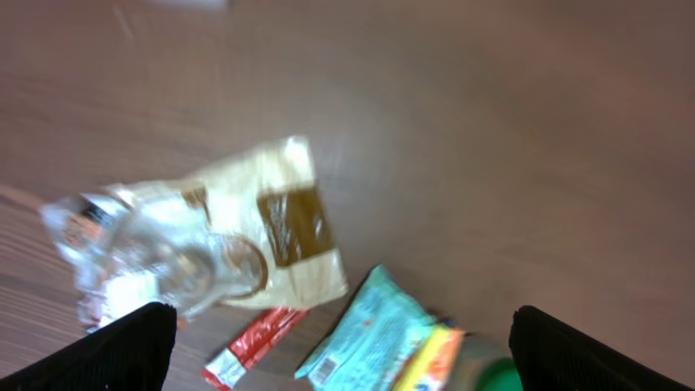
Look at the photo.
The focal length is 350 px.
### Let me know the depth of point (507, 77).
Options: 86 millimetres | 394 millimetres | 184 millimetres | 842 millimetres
394 millimetres

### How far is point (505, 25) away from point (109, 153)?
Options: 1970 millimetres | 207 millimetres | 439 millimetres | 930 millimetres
439 millimetres

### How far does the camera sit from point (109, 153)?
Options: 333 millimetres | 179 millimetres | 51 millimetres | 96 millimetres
333 millimetres

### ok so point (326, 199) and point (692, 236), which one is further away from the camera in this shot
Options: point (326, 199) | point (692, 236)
point (692, 236)

